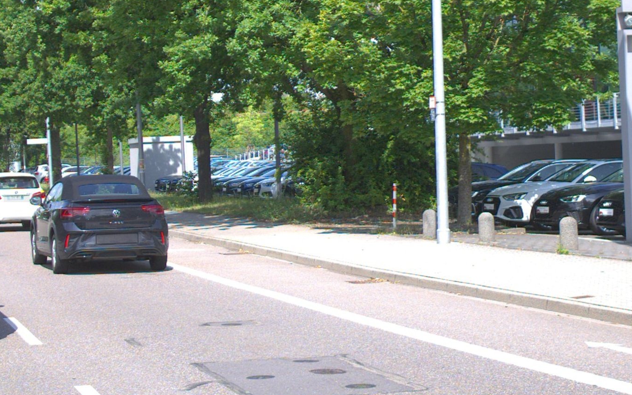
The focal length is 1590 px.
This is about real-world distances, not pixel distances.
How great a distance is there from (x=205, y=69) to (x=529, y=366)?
25679 mm

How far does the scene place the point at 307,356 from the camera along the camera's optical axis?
13455 millimetres

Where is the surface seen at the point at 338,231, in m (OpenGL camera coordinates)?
(0.46, -0.69, -32.30)

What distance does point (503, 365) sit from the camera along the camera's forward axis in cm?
1233

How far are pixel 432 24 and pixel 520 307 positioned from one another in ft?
37.0

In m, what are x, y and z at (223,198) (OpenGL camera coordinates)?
(-2.93, -0.03, -50.72)

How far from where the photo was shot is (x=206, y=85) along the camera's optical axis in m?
38.2

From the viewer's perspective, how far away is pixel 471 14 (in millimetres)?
30035

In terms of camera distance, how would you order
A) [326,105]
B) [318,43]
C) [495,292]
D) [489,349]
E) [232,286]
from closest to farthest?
[489,349], [495,292], [232,286], [318,43], [326,105]

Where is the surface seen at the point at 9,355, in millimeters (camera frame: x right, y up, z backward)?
(-2706, -1381, -14038)

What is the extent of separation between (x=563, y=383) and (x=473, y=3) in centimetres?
1785

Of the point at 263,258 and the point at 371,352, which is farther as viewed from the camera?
the point at 263,258

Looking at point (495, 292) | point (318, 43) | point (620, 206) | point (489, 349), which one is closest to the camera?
point (489, 349)

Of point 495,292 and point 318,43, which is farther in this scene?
point 318,43

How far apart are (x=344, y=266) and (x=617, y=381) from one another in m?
13.3

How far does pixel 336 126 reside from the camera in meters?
38.7

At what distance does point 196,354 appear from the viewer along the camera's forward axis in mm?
13737

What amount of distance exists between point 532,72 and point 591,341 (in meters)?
18.3

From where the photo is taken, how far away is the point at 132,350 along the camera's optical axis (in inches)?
551

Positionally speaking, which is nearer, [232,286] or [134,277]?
[232,286]

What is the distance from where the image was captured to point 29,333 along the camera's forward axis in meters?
15.8

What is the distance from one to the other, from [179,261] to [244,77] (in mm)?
16189

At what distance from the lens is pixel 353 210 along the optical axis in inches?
1472
